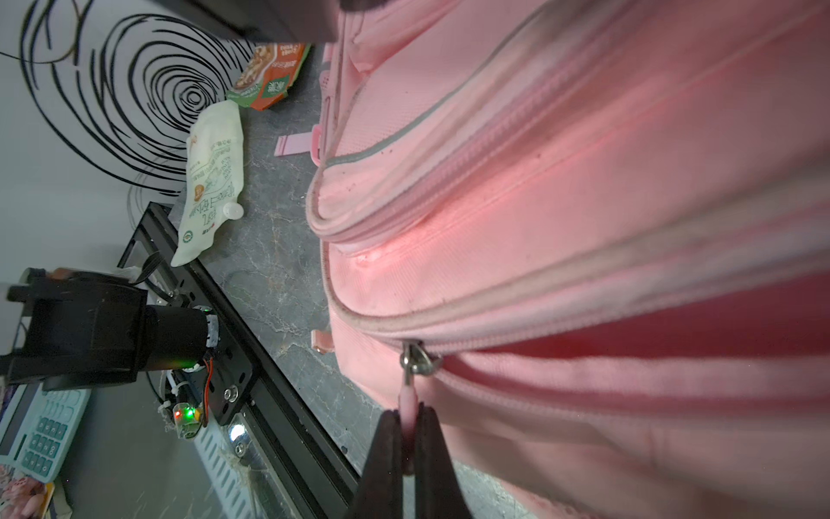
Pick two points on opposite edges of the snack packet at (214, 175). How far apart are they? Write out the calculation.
Actual span ≈ 20.3 cm
Edges: (205, 249), (225, 101)
Apparent span = √((225 - 205)² + (249 - 101)²) = 149 px
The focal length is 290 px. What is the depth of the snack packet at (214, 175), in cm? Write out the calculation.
Depth = focal length · actual span / apparent span = 290 · 20.3 / 149 = 39.5 cm
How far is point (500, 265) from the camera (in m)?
0.072
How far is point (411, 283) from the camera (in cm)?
9.0
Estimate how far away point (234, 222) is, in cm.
38.4
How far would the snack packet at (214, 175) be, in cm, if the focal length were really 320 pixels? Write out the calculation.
Depth = focal length · actual span / apparent span = 320 · 20.3 / 149 = 43.6 cm
